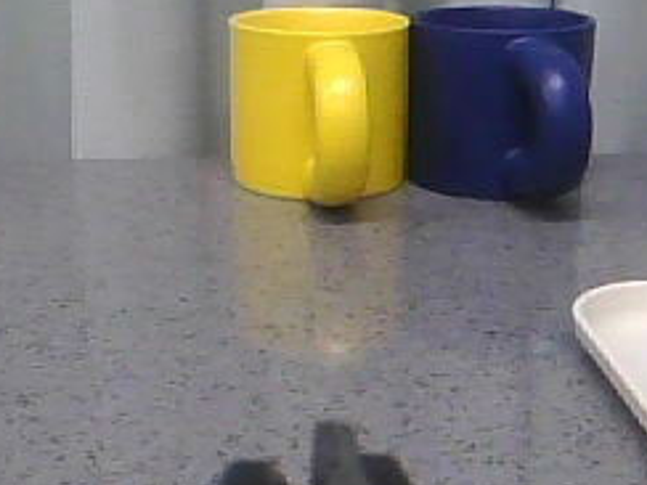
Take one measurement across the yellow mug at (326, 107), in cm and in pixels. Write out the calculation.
Actual size: about 8.2 cm
Opposite edges: (232, 107), (404, 107)
Size in pixels = 404 - 232 = 172 px
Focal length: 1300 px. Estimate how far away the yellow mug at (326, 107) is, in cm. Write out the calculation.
Distance = focal length * actual size / size in pixels = 1300 * 8.2 / 172 = 62.0 cm
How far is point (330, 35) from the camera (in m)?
0.587
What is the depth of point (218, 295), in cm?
48.8
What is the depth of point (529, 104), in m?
0.578
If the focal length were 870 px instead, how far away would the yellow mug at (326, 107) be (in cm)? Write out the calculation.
Distance = focal length * actual size / size in pixels = 870 * 8.2 / 172 = 41.5 cm
